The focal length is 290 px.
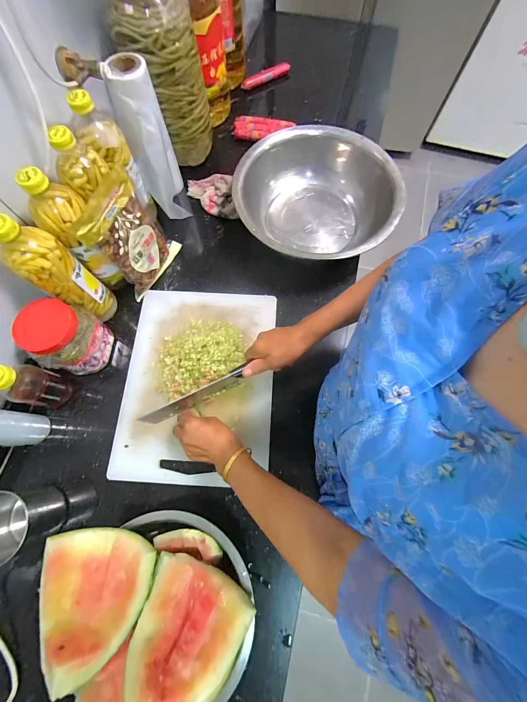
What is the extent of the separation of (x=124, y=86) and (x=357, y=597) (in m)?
0.81

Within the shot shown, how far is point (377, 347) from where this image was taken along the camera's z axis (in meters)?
0.20

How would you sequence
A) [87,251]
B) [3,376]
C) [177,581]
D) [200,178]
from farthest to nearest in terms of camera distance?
[200,178] → [87,251] → [3,376] → [177,581]

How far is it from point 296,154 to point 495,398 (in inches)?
29.63

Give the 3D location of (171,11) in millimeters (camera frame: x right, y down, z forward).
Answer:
(-173, -635, 535)

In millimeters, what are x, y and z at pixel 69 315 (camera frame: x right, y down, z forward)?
(-345, -63, 508)

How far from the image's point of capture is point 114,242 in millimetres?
539

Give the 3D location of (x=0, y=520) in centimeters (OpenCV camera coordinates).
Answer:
(-43.1, 27.7, 46.9)

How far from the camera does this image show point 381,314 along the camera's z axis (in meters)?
0.21

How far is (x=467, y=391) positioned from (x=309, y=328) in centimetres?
28.5

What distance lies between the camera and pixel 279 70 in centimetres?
89.7

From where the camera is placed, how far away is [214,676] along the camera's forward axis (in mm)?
364

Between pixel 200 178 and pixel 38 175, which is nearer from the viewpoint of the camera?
pixel 38 175

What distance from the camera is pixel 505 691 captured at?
0.13 m

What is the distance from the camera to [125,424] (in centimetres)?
54.8

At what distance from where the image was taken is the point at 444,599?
0.15 m

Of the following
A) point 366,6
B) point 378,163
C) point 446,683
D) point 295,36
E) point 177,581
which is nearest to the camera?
point 446,683

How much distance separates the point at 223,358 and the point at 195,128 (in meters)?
0.58

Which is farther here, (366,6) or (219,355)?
(366,6)

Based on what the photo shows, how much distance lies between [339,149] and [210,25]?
397 mm

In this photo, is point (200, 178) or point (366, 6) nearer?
point (200, 178)

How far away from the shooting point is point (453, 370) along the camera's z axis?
17.4 cm

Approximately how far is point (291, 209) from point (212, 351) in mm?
423
